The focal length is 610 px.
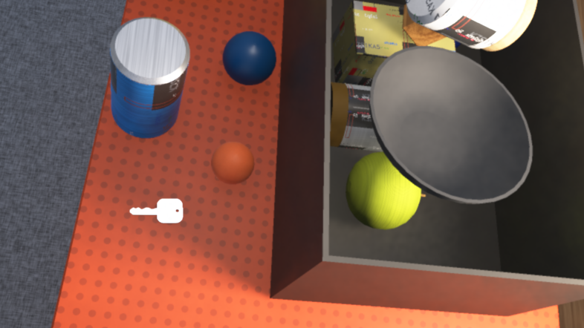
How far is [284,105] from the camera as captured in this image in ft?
2.106

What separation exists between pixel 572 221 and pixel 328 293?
23.5 centimetres

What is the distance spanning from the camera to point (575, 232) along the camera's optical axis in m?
0.557

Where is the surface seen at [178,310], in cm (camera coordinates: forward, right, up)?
(56.6, -10.4, -13.5)

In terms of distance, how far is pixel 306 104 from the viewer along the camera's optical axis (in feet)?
1.793

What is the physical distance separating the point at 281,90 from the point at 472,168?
22.2 centimetres

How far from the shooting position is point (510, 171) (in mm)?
541

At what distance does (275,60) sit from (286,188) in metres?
0.146

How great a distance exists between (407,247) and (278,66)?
245 mm

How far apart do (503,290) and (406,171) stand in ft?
0.455

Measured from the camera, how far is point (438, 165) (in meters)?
0.549

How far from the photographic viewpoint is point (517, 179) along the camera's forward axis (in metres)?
0.525

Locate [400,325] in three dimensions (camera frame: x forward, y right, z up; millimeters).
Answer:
(615, 110, -163)

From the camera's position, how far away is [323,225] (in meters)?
0.448

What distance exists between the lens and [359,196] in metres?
0.590

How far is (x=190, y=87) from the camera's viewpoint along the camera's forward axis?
0.650 metres

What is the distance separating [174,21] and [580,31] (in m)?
0.419

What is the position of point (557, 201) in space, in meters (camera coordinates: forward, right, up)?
(0.587, 0.256, -0.036)

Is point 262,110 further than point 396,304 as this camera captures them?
Yes
